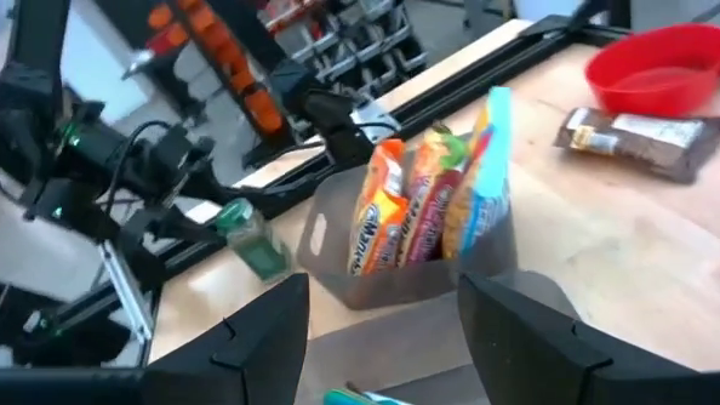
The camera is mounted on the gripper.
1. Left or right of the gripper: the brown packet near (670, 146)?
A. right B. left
A
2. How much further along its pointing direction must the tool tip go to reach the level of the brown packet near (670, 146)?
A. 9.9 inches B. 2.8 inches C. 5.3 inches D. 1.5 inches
A
